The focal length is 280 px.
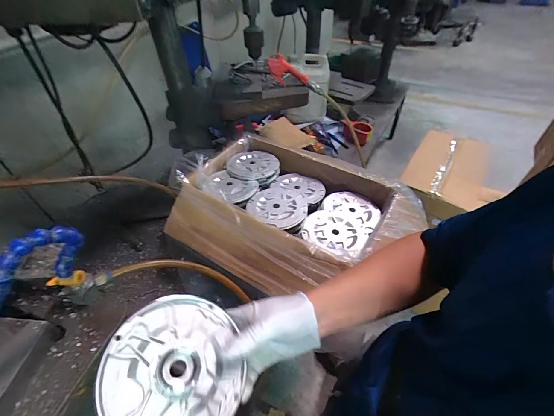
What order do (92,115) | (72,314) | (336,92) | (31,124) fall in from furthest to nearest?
(336,92) > (92,115) > (31,124) > (72,314)

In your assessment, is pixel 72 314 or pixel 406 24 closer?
pixel 72 314

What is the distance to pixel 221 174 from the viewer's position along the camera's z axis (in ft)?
2.39

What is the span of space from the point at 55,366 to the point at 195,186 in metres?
0.42

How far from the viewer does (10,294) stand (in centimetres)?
36.4

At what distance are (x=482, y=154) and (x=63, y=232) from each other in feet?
4.41

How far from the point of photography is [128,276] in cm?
74.1

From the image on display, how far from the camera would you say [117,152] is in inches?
49.18

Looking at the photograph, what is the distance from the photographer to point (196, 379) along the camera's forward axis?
0.28 metres

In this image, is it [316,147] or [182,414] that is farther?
[316,147]

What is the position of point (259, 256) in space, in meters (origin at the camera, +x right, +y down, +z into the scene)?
(-0.035, 0.098, 0.561)

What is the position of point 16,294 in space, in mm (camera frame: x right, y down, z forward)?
(-338, 112, 364)

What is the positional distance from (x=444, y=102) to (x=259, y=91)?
2.34m

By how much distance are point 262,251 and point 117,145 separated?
101.4cm

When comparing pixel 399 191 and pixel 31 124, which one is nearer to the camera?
pixel 399 191

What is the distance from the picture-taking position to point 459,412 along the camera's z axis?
215mm

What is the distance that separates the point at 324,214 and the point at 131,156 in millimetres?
1065

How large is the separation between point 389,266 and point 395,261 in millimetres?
13

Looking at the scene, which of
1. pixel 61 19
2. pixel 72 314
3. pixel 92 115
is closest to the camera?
pixel 72 314

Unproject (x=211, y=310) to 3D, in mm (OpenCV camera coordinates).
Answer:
(-74, 116, 318)

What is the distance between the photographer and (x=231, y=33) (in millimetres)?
1157

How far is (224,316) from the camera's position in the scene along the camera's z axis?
319 millimetres

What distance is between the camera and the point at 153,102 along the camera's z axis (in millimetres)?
1138
